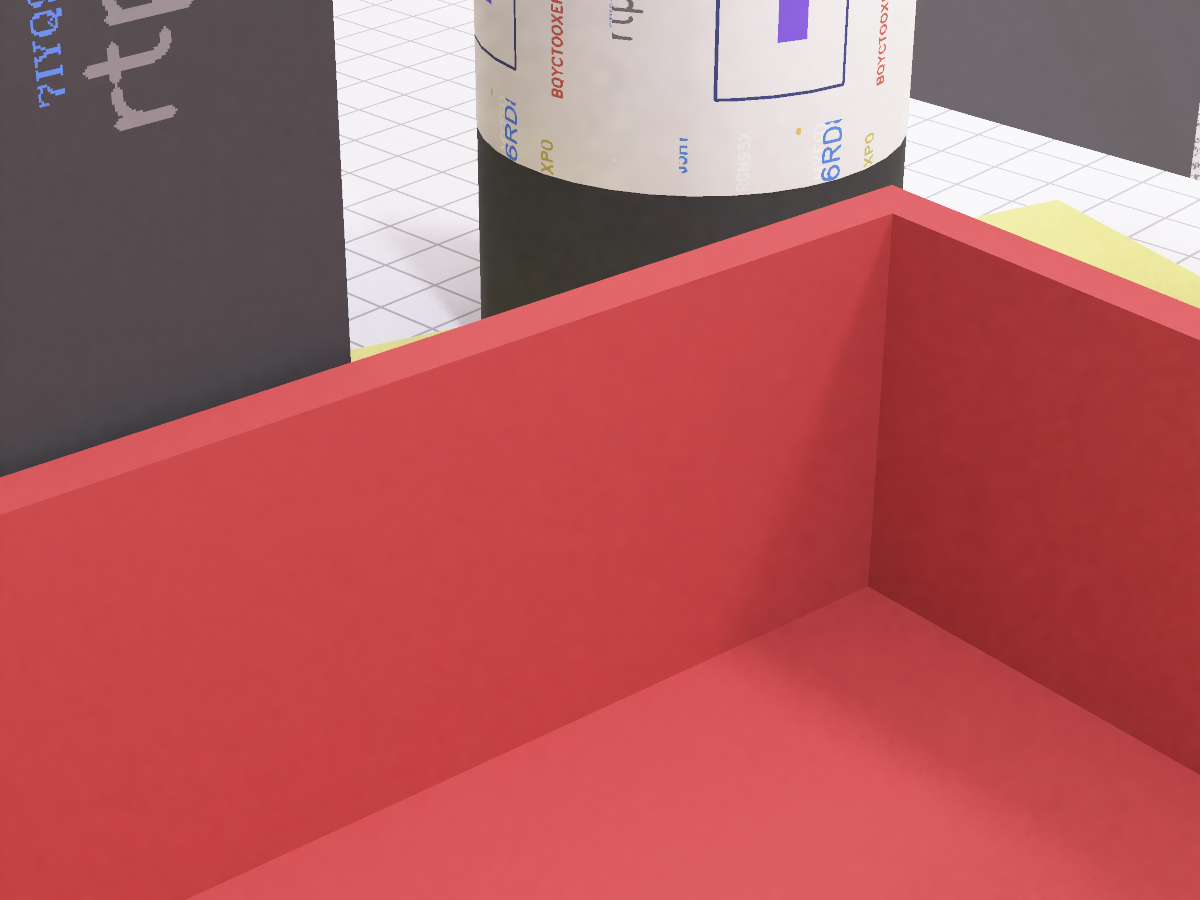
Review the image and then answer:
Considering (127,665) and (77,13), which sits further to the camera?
(127,665)

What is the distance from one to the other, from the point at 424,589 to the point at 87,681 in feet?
0.151

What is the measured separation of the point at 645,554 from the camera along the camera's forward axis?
0.315 metres

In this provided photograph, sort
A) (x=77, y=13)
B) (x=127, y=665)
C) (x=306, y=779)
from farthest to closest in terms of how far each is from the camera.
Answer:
(x=306, y=779), (x=127, y=665), (x=77, y=13)

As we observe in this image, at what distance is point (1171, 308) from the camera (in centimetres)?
29.4

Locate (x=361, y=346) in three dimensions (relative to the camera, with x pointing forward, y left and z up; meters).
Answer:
(0.434, 0.044, 0.019)

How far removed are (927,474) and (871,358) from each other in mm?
18

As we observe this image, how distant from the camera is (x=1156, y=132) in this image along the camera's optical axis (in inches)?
122.12

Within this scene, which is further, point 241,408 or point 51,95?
point 241,408

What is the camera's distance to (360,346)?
0.434 meters

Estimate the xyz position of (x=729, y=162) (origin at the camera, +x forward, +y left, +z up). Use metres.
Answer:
(0.383, -0.021, 0.046)

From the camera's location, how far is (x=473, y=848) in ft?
0.962

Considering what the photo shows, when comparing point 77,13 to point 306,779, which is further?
point 306,779

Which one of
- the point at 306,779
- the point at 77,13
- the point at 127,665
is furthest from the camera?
the point at 306,779

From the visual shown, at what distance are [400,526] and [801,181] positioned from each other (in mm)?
130

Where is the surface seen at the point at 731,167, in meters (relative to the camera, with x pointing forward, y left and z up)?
(0.383, -0.021, 0.046)

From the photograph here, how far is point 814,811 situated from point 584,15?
0.462 ft

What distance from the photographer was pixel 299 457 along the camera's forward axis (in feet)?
0.887

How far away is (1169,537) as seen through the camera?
0.982 ft

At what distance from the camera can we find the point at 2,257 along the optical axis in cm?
24.9

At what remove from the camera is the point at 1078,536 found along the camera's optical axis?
31.2 cm

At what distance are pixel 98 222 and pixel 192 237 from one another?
0.013 m

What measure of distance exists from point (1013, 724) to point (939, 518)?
3.2cm
